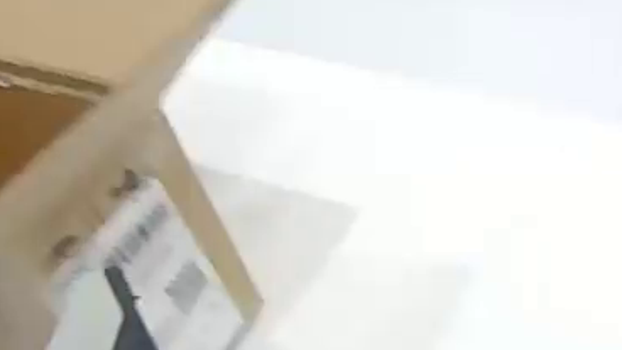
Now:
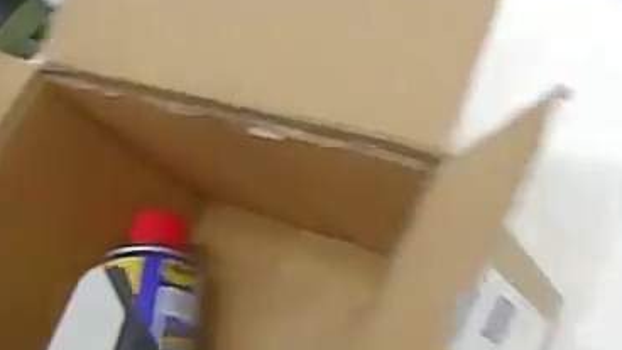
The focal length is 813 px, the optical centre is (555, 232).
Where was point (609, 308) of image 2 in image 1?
[309, 302]
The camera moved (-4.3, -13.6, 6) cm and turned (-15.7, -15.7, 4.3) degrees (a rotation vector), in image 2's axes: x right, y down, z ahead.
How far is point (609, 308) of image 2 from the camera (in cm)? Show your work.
Match in image 1: (309, 302)
Lens distortion: small
Without the rotation = (309, 302) rotated by (15.7, 15.7, -4.3) degrees = (536, 87)
Disparity in y = 87 - 308 = -221 px
Pixels from centre = 87 - 232 = -145 px
Depth = (focal length · move down - pixels from centre · move ahead) / disparity = (813 · (-13.6) - (-145) · 6) / (-221) = (-11056.8 - (-870)) / (-221) = -10186.8 / (-221) = 46.1 cm
